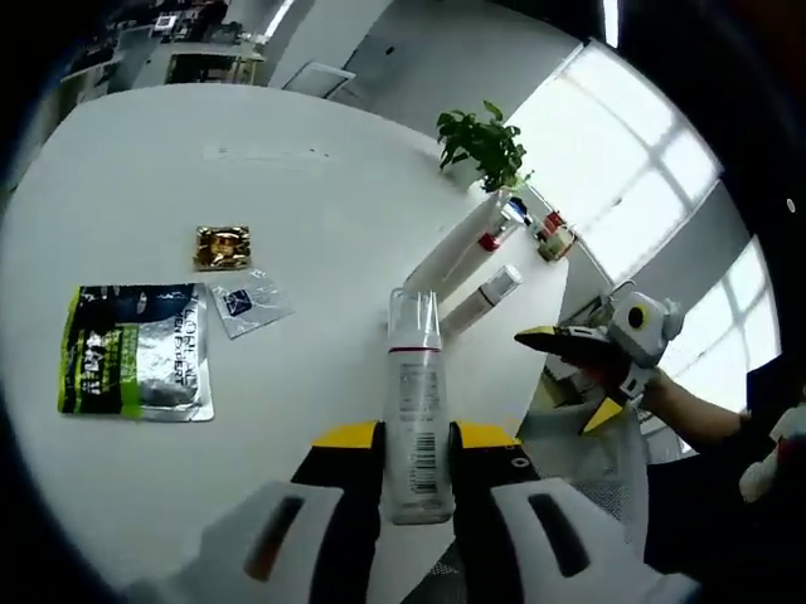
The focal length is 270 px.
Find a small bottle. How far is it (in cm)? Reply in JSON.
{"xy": [418, 497], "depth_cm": 8.8}
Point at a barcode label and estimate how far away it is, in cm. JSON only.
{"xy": [423, 468], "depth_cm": 9.5}
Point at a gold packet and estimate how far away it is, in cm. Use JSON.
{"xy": [222, 246], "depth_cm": 22.5}
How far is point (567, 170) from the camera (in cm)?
184.9
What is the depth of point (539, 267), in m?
0.917
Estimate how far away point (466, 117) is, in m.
0.774
